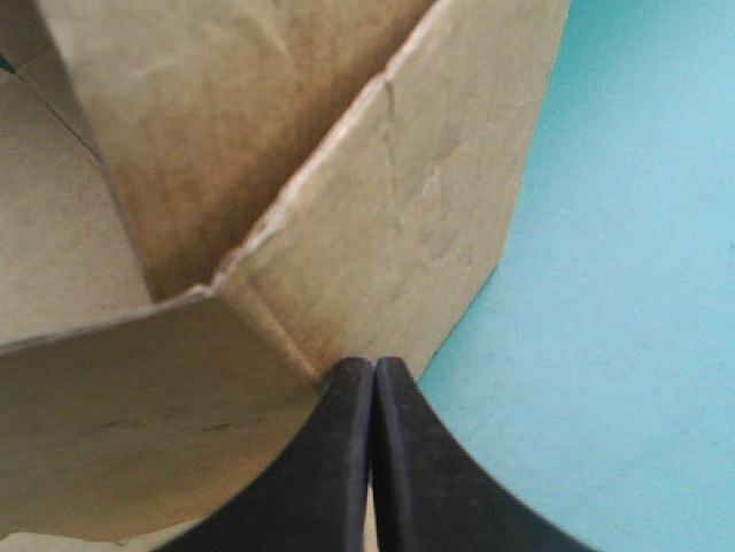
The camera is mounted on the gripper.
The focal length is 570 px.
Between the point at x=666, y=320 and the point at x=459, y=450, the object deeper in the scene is the point at x=666, y=320.
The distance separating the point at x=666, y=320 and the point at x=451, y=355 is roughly 0.094m.
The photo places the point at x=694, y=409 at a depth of 0.231m.
